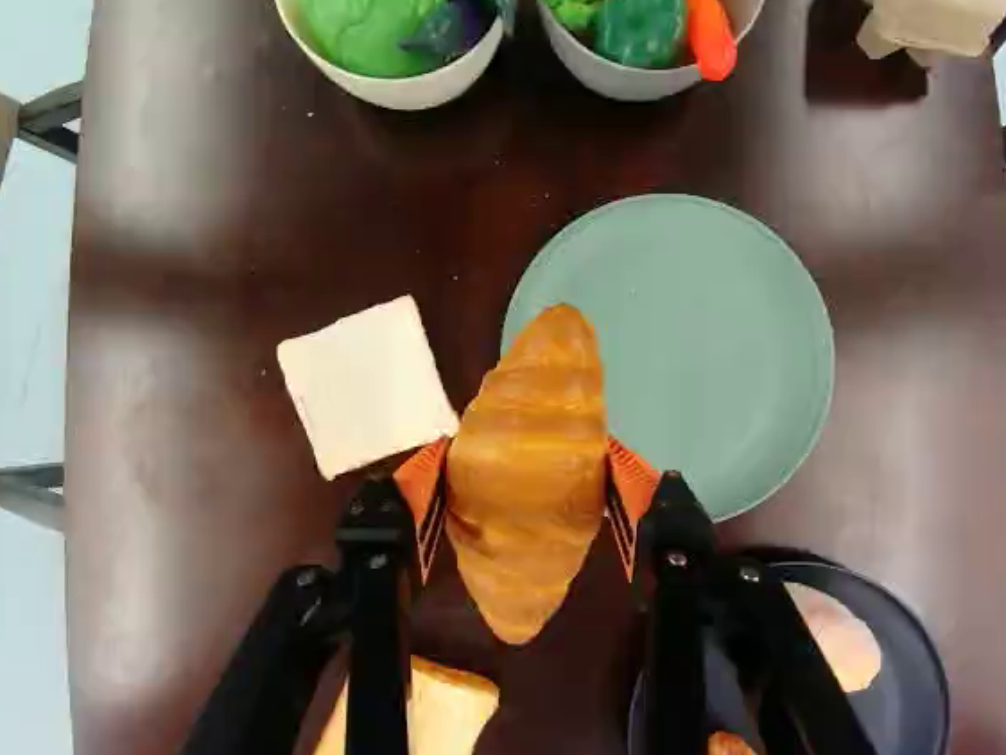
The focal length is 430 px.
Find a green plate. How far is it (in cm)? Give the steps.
Location: (709, 318)
Opposite edges: (563, 230), (816, 434)
Apparent size = √((816 − 563)² + (434 − 230)²) = 325 px
Physical size ≈ 25.1 cm
Distance = focal length × physical size ÷ apparent size = 430 × 25.1 ÷ 325 = 33.2 cm
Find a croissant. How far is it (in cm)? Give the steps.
Location: (529, 449)
Opposite edges: (447, 474), (603, 474)
Apparent size = 603 − 447 = 156 px
Physical size ≈ 5.7 cm
Distance = focal length × physical size ÷ apparent size = 430 × 5.7 ÷ 156 = 15.7 cm
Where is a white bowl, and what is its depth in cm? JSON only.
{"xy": [422, 90], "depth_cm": 30.1}
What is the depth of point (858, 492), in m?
0.343
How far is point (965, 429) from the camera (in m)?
0.346
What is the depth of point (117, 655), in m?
0.329
